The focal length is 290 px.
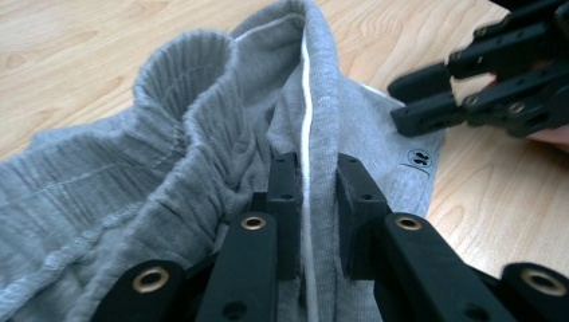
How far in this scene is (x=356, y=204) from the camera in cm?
7.7

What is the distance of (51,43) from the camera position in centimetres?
22.1

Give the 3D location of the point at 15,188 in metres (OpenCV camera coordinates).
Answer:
(-0.099, 0.010, 0.106)

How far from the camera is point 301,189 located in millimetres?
97

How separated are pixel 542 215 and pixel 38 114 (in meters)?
0.339

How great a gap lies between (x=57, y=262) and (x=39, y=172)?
0.035 metres

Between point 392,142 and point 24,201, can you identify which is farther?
point 392,142

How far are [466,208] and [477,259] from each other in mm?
33

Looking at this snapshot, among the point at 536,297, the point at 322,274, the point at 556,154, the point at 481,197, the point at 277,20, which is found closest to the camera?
the point at 536,297

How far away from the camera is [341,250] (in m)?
0.088

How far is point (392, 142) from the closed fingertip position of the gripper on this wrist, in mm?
112

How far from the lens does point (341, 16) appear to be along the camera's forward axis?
0.961 feet

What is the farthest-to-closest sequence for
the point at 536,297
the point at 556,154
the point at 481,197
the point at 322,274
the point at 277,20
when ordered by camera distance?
the point at 556,154, the point at 481,197, the point at 277,20, the point at 322,274, the point at 536,297

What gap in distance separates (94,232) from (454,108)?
0.208 metres

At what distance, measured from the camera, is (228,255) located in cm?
6.0

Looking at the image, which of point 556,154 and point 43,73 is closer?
point 43,73

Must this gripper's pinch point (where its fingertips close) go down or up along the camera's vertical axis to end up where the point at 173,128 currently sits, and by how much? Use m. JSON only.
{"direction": "up", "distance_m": 0.021}

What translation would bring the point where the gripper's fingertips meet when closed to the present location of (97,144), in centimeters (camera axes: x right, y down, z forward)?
(-8.4, -1.4, 0.2)

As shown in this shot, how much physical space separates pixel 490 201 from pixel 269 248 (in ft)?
0.638

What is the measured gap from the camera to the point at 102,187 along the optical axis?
0.123m

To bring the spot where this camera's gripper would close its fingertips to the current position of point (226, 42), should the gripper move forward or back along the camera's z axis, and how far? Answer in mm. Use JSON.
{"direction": "forward", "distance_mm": 46}

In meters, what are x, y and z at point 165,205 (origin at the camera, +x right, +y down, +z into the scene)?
(-0.039, 0.015, 0.095)

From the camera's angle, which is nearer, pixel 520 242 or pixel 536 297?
pixel 536 297

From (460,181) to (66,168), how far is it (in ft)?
0.742

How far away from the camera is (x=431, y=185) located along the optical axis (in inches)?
7.42

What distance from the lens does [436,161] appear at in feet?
0.656

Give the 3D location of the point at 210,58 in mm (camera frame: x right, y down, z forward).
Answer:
(-41, -56, 159)
